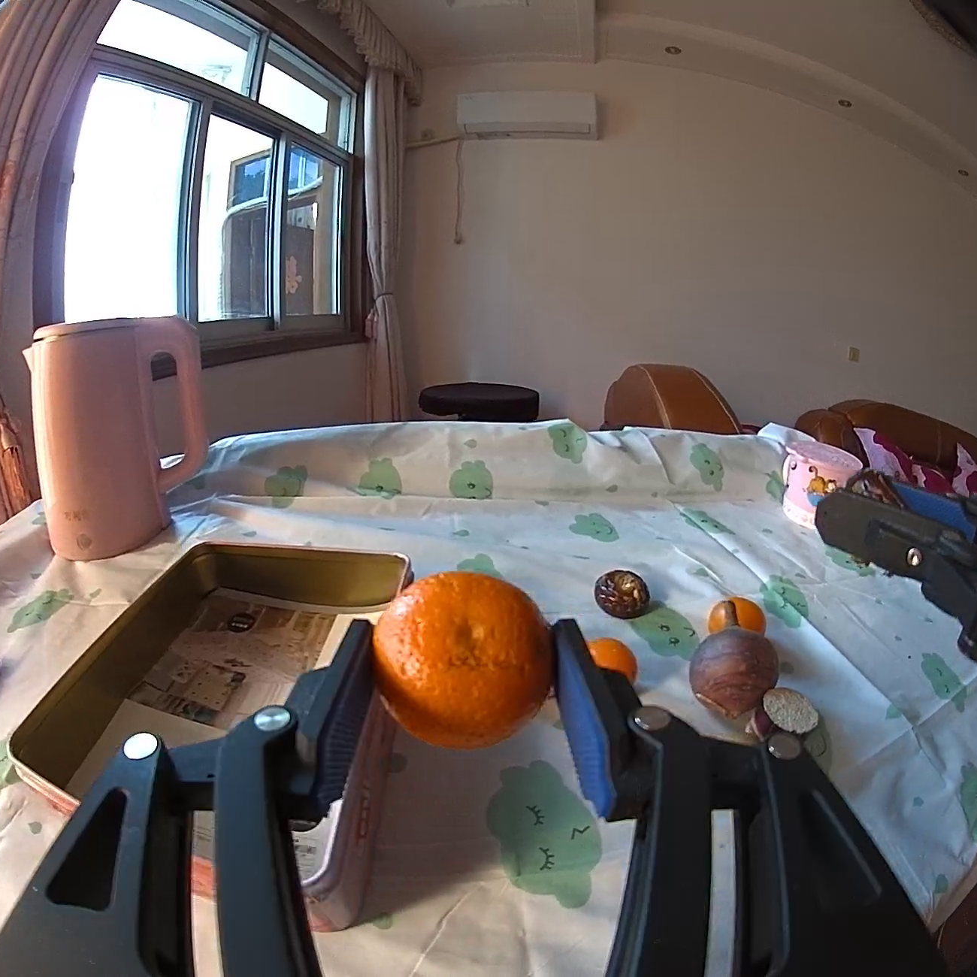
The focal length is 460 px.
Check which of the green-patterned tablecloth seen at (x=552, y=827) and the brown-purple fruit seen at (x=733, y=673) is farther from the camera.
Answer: The brown-purple fruit is more distant.
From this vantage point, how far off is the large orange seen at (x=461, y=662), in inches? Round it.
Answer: I'd say 4 inches.
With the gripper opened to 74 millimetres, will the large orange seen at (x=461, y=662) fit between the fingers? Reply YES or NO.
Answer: YES
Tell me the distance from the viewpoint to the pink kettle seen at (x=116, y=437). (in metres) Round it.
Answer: Approximately 0.32 metres.
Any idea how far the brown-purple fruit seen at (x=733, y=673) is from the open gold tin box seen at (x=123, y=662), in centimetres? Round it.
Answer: The distance is about 31 centimetres.
